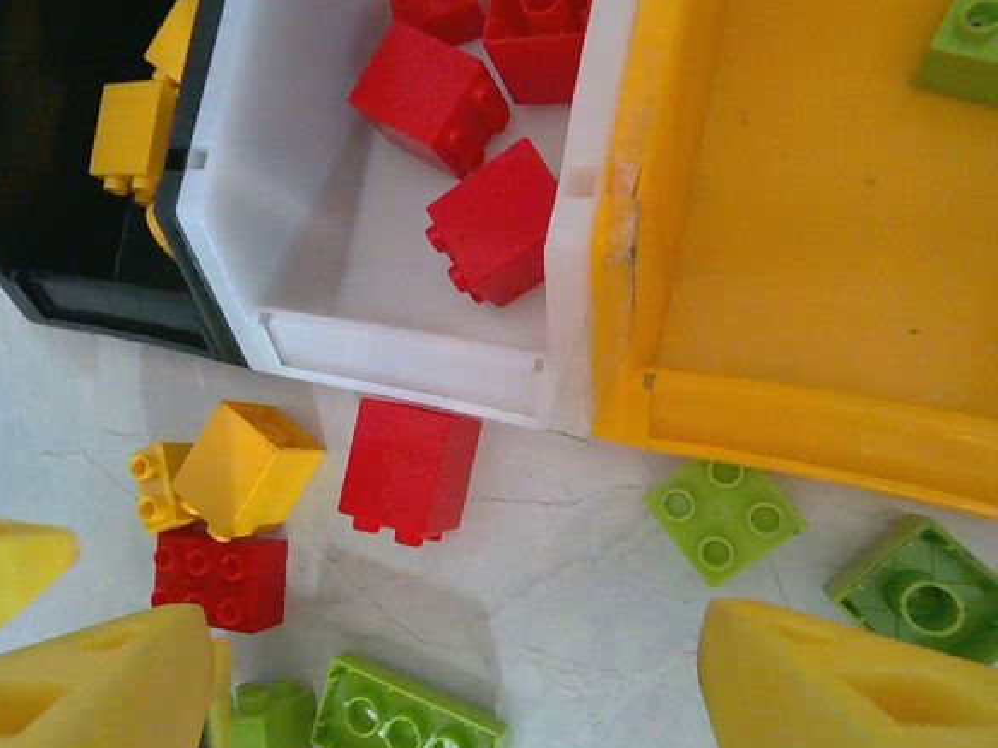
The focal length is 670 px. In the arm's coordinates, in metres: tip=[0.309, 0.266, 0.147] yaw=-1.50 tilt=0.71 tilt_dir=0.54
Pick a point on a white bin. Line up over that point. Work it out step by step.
White bin: pixel (332, 228)
Going straight down, the gripper lands at: (600, 554)
Offset right in the image ≈ -0.089 m
Offset up in the image ≈ 0.117 m
Image right, in the arm's axes = (cos(yaw), sin(yaw)) = (cos(-1.50), sin(-1.50)) = (0.071, -0.997)
Image up, in the arm's axes = (-sin(yaw), cos(yaw)) = (0.997, 0.071)
Move = offset right * image right + offset up * image up = -0.089 * (0.071, -0.997) + 0.117 * (0.997, 0.071) = (0.110, 0.097) m
New position = tip + move = (0.309, 0.266) + (0.110, 0.097) = (0.419, 0.363) m
Length of the move = sqrt(0.110^2 + 0.097^2) = 0.147 m
Lined up before moving (within 0.02 m)? 0.147 >= 0.02, so no
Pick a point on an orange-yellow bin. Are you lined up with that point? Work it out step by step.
Orange-yellow bin: pixel (639, 228)
Going straight down, the gripper lands at: (600, 554)
Offset right in the image ≈ 0.024 m
Offset up in the image ≈ 0.074 m
Image right, in the arm's axes = (cos(yaw), sin(yaw)) = (cos(-1.50), sin(-1.50)) = (0.071, -0.997)
Image up, in the arm's axes = (-sin(yaw), cos(yaw)) = (0.997, 0.071)
Move = offset right * image right + offset up * image up = 0.024 * (0.071, -0.997) + 0.074 * (0.997, 0.071) = (0.075, -0.019) m
New position = tip + move = (0.309, 0.266) + (0.075, -0.019) = (0.384, 0.247) m
Length of the move = sqrt(0.075^2 + (-0.019)^2) = 0.077 m
Lined up (within 0.02 m)? 0.077 >= 0.02, so no
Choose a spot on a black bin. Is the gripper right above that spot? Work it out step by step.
Black bin: pixel (41, 142)
Going straight down, the gripper lands at: (600, 554)
Offset right in the image ≈ -0.204 m
Offset up in the image ≈ 0.159 m
Image right, in the arm's axes = (cos(yaw), sin(yaw)) = (cos(-1.50), sin(-1.50)) = (0.071, -0.997)
Image up, in the arm's axes = (-sin(yaw), cos(yaw)) = (0.997, 0.071)
Move = offset right * image right + offset up * image up = -0.204 * (0.071, -0.997) + 0.159 * (0.997, 0.071) = (0.144, 0.215) m
New position = tip + move = (0.309, 0.266) + (0.144, 0.215) = (0.453, 0.481) m
Length of the move = sqrt(0.144^2 + 0.215^2) = 0.259 m
Lined up (within 0.02 m)? 0.259 >= 0.02, so no
